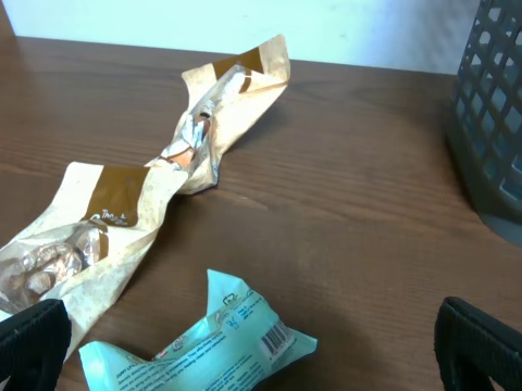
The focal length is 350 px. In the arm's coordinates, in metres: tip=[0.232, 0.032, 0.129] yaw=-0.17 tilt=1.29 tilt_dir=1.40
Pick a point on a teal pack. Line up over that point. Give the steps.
Teal pack: pixel (238, 345)
Spot straight below the gripper: below the image
Gap right in the image ≈ 0.004 m
Gap up in the image ≈ 0.038 m
Image right, in the arm's axes = (cos(yaw), sin(yaw)) = (cos(-0.17), sin(-0.17)) = (0.986, -0.169)
Image up, in the arm's axes = (-sin(yaw), cos(yaw)) = (0.169, 0.986)
Move = gap right × image right + gap up × image up = 0.004 × (0.986, -0.169) + 0.038 × (0.169, 0.986) = (0.010, 0.037) m
Target = tip + move = (0.232, 0.032) + (0.010, 0.037) = (0.242, 0.069) m
Length of the move = √(0.010² + 0.037²) = 0.038 m
Lined up before moving (within 0.02 m)? 0.038 ≥ 0.02, so no
